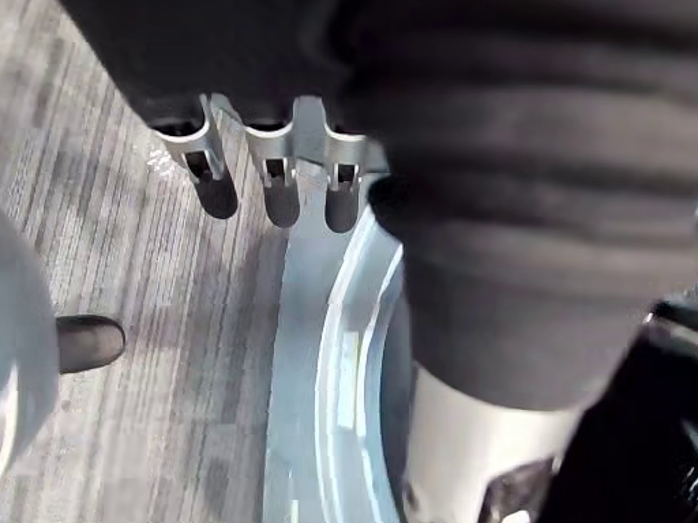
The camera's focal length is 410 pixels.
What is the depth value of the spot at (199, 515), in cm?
Somewhere near 54.8 centimeters.

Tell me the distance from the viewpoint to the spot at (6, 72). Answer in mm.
Looks like 534 millimeters.

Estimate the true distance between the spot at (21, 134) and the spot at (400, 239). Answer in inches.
Close to 25.7 inches.

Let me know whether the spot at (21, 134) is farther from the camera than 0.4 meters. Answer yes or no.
yes

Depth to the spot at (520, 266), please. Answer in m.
I'd say 0.054 meters.

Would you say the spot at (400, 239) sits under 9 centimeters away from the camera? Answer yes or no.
yes

